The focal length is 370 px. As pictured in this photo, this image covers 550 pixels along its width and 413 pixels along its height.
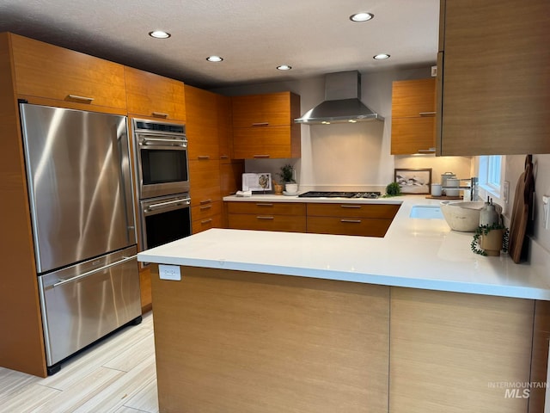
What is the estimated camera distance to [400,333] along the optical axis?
139cm

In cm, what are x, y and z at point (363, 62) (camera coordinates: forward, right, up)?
(374, 89, 146)

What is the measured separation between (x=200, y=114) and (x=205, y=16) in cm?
164

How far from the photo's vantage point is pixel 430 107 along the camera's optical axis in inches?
148

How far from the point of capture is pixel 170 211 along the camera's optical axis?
3404mm

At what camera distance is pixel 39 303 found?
90.1 inches

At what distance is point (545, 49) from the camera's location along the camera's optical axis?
1089mm

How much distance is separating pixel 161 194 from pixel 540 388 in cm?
288

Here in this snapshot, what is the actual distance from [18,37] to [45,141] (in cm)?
59

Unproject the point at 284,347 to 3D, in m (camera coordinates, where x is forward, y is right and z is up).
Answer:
(1.57, 0.04, -0.60)

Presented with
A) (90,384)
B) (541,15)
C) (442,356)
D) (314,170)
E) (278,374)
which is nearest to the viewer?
(541,15)

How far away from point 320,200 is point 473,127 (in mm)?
2859

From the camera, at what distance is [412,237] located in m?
1.99

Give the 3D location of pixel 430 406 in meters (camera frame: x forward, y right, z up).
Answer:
(1.37, 0.58, -0.74)

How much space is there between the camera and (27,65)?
85.4 inches

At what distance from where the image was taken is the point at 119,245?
9.39 feet

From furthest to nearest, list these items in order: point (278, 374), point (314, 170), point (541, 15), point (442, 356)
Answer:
point (314, 170) → point (278, 374) → point (442, 356) → point (541, 15)

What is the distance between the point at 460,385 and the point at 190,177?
9.98ft

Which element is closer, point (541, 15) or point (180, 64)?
point (541, 15)

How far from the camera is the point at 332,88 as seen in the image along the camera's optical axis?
4.19 meters

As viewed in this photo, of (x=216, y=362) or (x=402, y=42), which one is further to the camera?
(x=402, y=42)

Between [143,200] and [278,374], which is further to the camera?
[143,200]

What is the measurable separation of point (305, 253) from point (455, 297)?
63 cm
